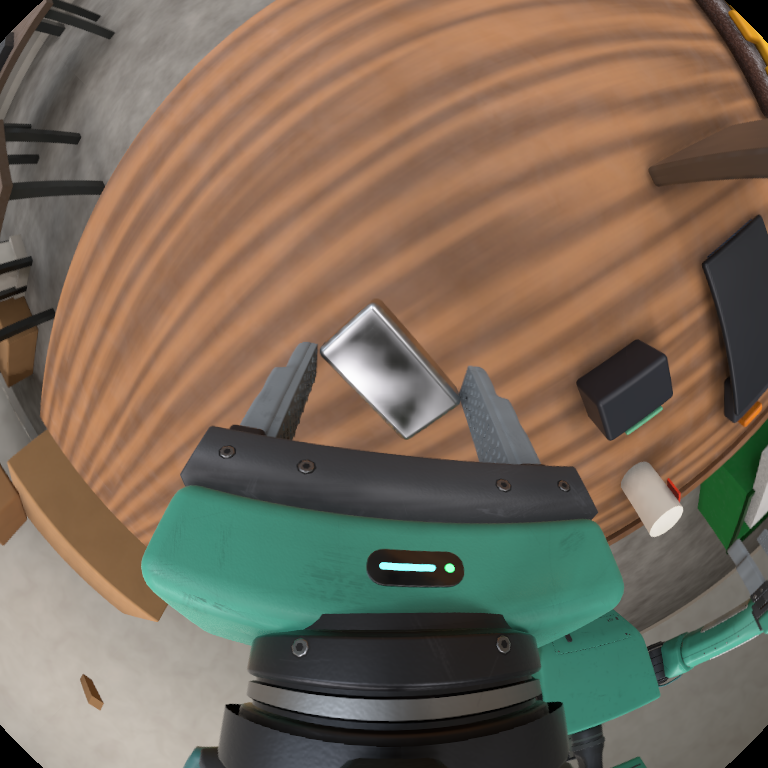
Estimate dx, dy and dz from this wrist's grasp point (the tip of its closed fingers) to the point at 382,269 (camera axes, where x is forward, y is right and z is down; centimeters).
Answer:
(11.6, -0.6, -10.1)

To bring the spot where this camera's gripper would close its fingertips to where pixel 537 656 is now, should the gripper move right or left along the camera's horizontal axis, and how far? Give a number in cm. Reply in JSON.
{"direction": "right", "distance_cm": 2.5}

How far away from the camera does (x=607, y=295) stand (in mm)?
260

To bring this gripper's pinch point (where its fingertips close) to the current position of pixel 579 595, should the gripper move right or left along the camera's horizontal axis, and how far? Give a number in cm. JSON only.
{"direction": "right", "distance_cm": 3.8}

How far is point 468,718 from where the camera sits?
2.4 centimetres

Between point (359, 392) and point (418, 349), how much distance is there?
0.037 metres

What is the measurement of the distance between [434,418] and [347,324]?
6.6cm

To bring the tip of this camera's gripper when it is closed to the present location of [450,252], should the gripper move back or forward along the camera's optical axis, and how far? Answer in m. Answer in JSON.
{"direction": "forward", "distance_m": 0.102}

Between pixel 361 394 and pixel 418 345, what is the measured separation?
0.125ft

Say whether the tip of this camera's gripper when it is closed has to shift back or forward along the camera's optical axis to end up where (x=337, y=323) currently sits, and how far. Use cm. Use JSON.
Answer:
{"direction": "forward", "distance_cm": 14.3}

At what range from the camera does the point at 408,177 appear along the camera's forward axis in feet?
0.790

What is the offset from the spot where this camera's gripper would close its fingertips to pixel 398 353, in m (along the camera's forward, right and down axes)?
(-0.017, 0.003, -0.007)

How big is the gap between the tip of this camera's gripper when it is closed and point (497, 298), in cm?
17.4

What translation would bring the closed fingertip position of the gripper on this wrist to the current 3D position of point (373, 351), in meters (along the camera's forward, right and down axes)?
(-0.017, -0.009, -0.008)

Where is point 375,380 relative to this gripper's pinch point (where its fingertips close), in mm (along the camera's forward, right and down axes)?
(-11, -8, 6)

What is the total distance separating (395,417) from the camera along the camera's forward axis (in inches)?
6.37

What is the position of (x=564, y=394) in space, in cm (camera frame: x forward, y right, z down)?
(31.2, 20.6, 1.2)

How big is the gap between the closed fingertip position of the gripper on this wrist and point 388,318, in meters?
0.032

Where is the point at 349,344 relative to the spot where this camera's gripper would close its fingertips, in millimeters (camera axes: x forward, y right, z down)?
(-17, -21, -12)

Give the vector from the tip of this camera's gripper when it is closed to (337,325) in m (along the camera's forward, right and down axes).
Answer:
(0.144, -0.051, -0.052)
